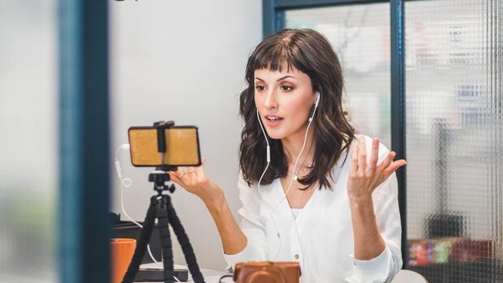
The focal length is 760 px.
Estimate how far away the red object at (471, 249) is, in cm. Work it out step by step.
Endpoints: (451, 250), (493, 251)
Physical span: about 15.1 cm
Span in the image = sqrt((493 - 451)^2 + (251 - 250)^2) = 42 px
Distance = focal length * physical span / span in the image = 760 * 15.1 / 42 = 273.2 cm
